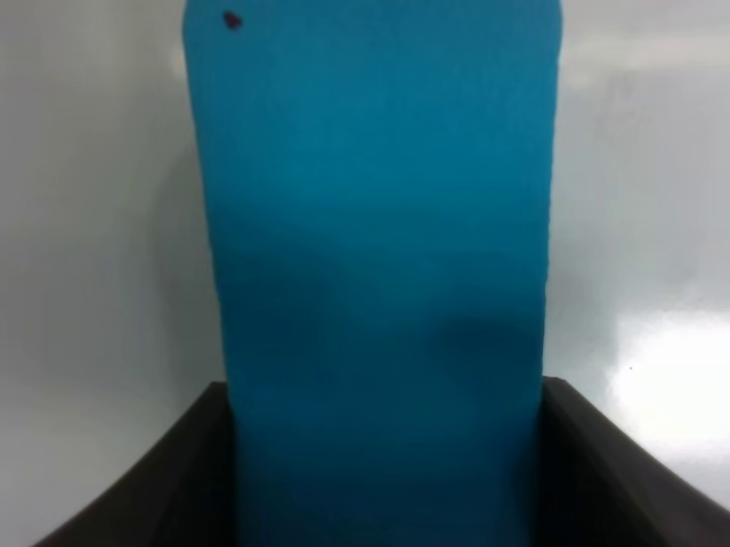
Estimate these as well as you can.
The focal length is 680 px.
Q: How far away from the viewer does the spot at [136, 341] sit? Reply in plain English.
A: About 15.6 centimeters from the camera.
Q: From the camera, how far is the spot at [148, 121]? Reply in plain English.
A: Roughly 15.3 centimeters from the viewpoint.
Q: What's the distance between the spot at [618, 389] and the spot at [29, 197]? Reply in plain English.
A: approx 13.8 centimeters
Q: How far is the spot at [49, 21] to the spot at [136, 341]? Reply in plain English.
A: I get 7.3 centimeters.
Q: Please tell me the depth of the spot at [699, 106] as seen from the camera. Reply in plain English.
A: Roughly 14.6 centimeters from the viewpoint.
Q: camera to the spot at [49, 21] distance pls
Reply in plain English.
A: Maybe 15.3 centimeters.
